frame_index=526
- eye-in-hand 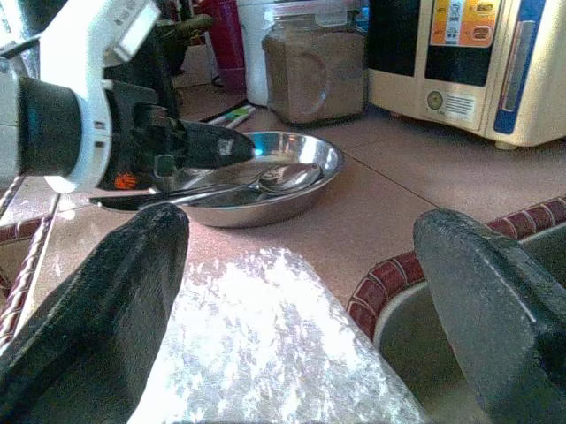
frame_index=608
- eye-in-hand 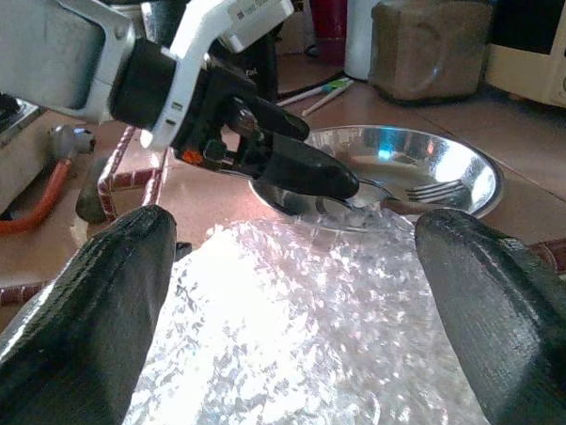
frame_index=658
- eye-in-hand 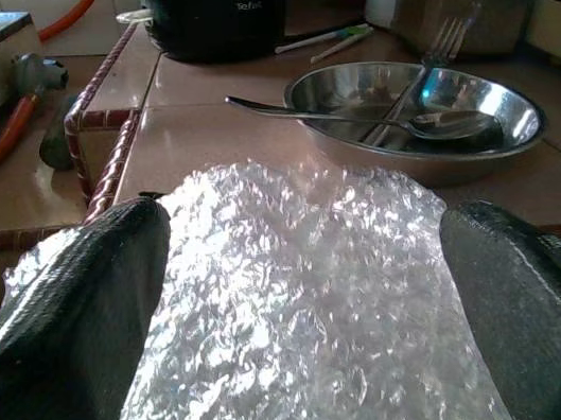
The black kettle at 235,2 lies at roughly 40.4 cm from the camera.
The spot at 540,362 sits 6.5 cm from the camera.
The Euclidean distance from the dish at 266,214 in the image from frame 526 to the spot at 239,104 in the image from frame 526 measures 38.4 cm.
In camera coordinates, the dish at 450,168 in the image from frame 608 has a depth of 26.6 cm.
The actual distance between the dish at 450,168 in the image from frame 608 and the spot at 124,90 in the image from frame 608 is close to 21.6 cm.
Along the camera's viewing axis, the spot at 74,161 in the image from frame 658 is 35.2 cm out.
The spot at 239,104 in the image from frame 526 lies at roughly 58.3 cm from the camera.
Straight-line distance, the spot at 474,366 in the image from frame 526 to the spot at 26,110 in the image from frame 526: 19.2 cm.
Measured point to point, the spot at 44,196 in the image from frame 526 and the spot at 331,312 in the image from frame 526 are 34.0 cm apart.
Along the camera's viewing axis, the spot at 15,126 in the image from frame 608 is 50.4 cm out.
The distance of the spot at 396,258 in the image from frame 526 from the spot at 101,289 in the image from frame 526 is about 19.0 cm.
